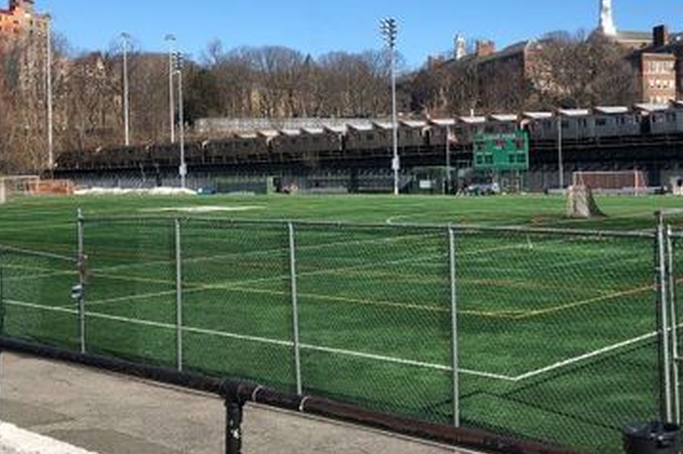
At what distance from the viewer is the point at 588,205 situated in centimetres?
3925

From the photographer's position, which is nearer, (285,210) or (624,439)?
(624,439)

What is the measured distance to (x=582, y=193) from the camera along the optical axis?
1573 inches

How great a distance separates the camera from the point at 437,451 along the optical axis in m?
8.94

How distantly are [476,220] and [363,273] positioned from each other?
21.4 meters

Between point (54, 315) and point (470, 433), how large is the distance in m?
15.0

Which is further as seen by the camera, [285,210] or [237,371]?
[285,210]

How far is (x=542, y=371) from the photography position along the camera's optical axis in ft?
39.5

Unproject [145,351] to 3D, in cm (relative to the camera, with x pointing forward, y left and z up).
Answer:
(1428, 262, -167)

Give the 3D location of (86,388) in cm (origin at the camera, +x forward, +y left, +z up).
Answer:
(1207, 287, -181)

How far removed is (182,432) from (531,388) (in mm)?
3824

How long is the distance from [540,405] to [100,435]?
4.28 meters

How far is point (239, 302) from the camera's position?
61.4 feet

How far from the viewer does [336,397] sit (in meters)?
11.2

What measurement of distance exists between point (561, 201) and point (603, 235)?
54317mm

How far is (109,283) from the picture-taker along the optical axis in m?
22.2

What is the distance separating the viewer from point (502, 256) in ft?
88.1

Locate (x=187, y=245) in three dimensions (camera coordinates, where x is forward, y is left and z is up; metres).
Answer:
(24.63, 3.58, -0.41)

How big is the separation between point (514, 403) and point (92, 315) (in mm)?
7520

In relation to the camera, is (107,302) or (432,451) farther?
(107,302)

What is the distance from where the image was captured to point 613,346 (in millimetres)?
13308

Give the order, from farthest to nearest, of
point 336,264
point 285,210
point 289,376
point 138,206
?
point 138,206
point 285,210
point 336,264
point 289,376

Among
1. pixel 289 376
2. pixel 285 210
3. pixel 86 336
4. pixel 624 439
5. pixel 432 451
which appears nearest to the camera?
pixel 624 439
